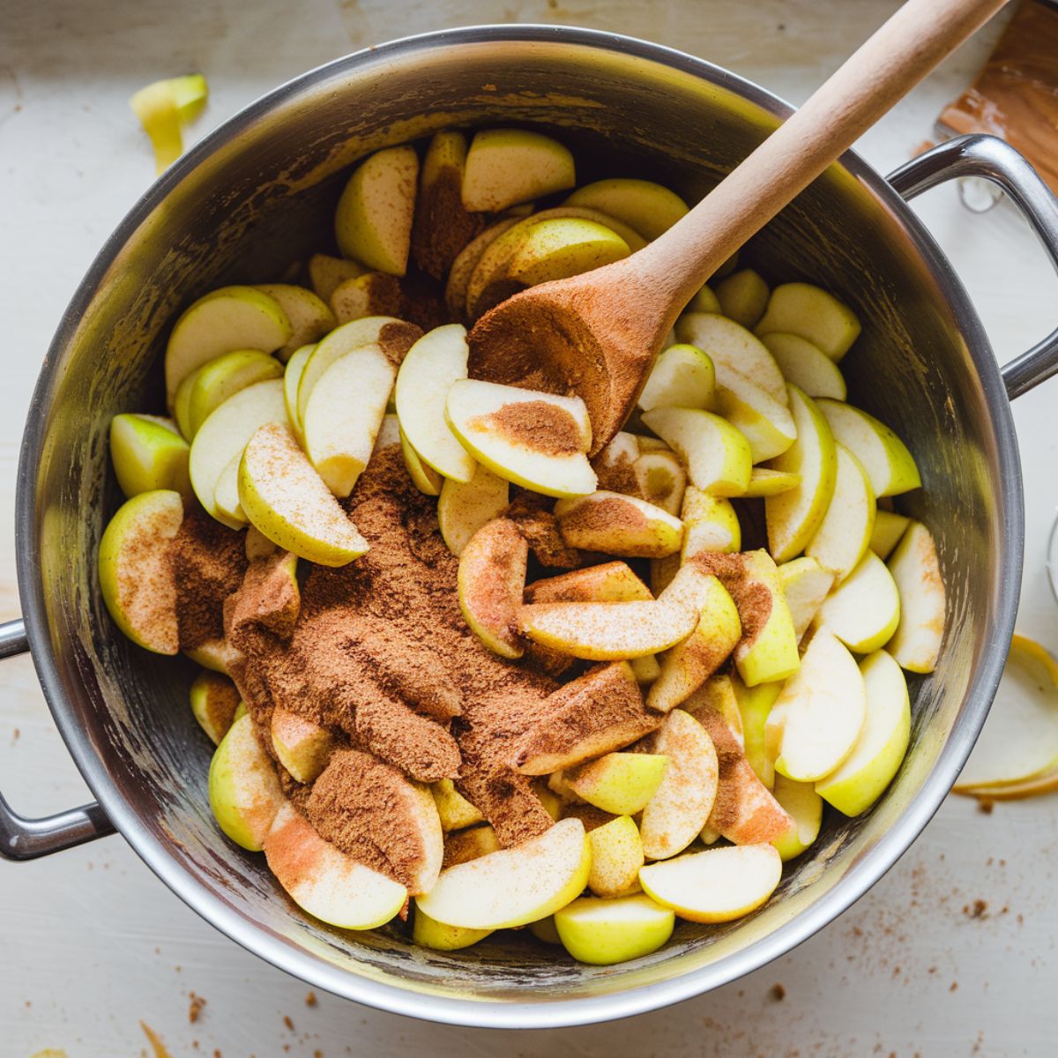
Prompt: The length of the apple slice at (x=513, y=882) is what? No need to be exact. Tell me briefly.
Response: The maximum extent of the apple slice at (x=513, y=882) is roughly 0.06 m.

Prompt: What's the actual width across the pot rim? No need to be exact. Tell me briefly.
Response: The pot rim is approximately 0.33 m in width.

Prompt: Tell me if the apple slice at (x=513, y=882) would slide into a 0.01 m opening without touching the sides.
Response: Nope

